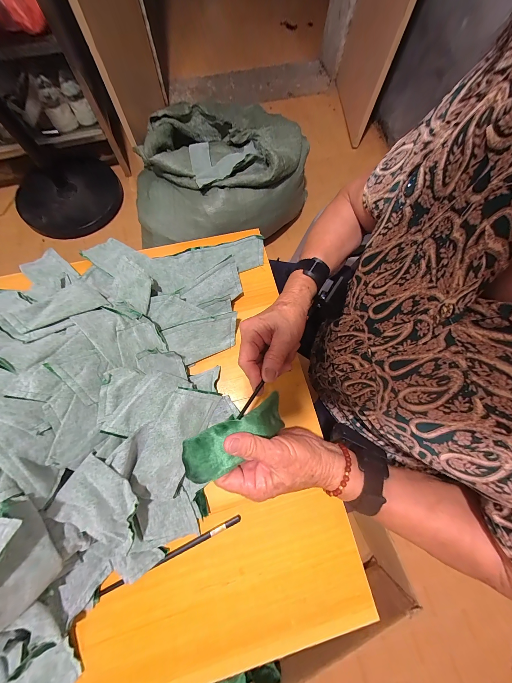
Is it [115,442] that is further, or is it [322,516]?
[322,516]

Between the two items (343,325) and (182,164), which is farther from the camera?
(182,164)

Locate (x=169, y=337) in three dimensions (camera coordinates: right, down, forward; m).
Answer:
(-0.129, -0.006, 0.365)

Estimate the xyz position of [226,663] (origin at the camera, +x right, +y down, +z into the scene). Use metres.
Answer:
(-0.033, 0.370, 0.282)

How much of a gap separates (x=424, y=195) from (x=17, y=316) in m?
0.47

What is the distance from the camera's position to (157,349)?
0.34 m

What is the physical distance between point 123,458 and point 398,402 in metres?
0.31

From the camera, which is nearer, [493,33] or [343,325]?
[343,325]

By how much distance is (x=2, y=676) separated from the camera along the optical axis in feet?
0.85

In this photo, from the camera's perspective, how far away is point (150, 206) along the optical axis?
83.7 cm

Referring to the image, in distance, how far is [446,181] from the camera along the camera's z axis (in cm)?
21.5

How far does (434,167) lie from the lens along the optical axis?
0.719 ft

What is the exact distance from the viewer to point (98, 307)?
0.34m

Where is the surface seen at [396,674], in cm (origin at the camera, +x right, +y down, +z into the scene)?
(40.9, 96.8, 71.3)

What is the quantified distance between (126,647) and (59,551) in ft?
0.50

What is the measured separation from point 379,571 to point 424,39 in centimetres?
192.2

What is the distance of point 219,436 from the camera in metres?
0.26

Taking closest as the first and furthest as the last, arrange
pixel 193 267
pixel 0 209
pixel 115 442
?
1. pixel 115 442
2. pixel 193 267
3. pixel 0 209

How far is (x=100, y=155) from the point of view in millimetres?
1088

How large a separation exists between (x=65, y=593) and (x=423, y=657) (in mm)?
1019

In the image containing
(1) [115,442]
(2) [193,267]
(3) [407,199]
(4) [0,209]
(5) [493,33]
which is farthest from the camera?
(4) [0,209]

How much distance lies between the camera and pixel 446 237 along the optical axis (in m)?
0.21

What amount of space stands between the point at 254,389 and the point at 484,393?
209mm
